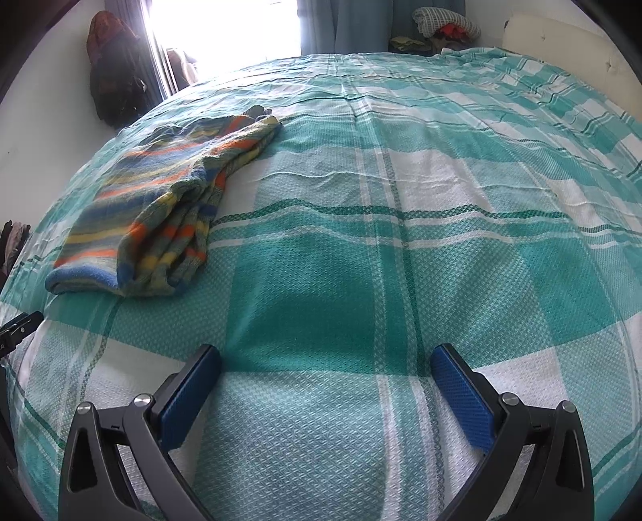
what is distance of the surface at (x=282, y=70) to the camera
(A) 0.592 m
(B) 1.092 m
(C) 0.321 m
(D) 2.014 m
(A) 0.592 m
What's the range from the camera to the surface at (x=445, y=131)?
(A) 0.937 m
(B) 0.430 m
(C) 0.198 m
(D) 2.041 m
(C) 0.198 m
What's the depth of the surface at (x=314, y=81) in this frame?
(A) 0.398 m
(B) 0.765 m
(A) 0.398 m
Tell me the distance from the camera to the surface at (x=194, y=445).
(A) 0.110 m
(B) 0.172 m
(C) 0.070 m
(C) 0.070 m
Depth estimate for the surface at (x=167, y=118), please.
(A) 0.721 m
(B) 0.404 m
(B) 0.404 m
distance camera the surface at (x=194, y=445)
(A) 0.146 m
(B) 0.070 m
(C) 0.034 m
(B) 0.070 m
